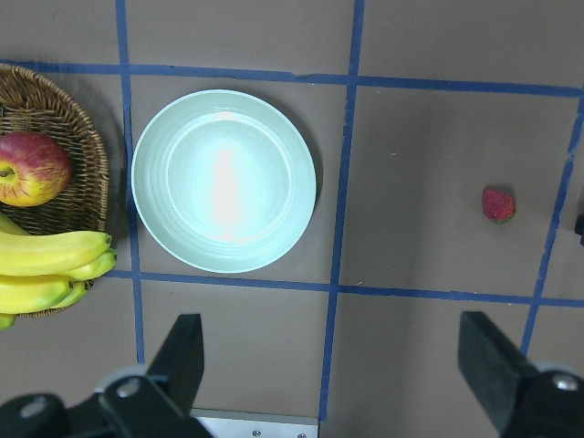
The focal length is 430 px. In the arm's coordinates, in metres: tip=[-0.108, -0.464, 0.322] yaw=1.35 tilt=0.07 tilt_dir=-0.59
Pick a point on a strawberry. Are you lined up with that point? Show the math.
Strawberry: pixel (497, 203)
Going straight down, the gripper lands at: (323, 174)
Gap right in the image: about 0.186 m
Gap up in the image: about -0.029 m
Image right, in the arm's axes = (cos(yaw), sin(yaw)) = (cos(1.35), sin(1.35)) = (0.219, 0.976)
Image up, in the arm's axes = (-sin(yaw), cos(yaw)) = (-0.976, 0.219)
Move = gap right * image right + gap up * image up = 0.186 * (0.219, 0.976) + (-0.029) * (-0.976, 0.219) = (0.069, 0.175) m
New position = tip + move = (-0.108, -0.464) + (0.069, 0.175) = (-0.039, -0.289) m
Distance to move = sqrt(0.069^2 + 0.175^2) = 0.188 m
Lined up (within 0.02 m)? 0.188 >= 0.02, so no
